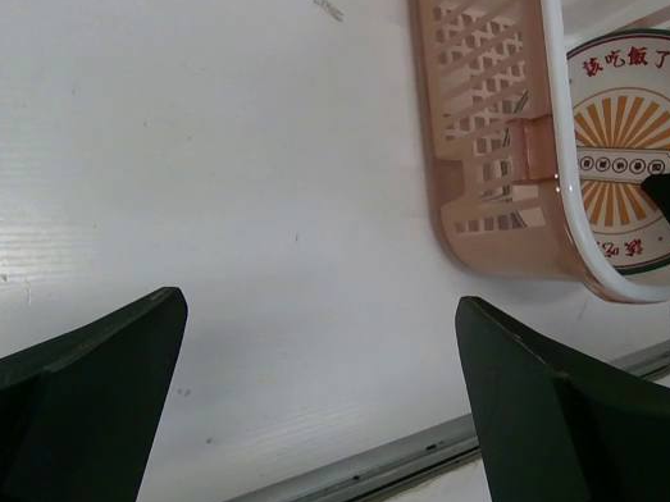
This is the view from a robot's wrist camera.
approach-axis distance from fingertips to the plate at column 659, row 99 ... 25.4 centimetres.
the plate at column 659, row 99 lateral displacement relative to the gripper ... Right 25.3 centimetres.
